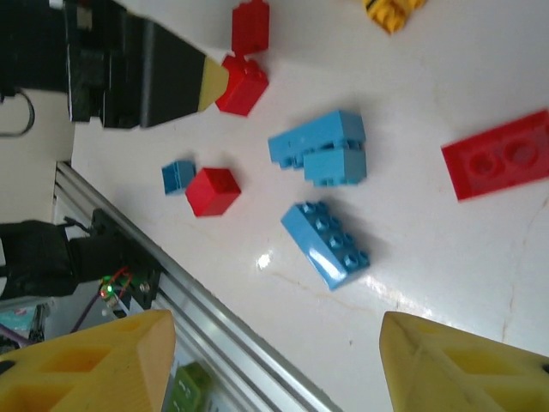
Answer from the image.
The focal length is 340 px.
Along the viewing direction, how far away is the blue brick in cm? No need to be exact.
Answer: 23 cm
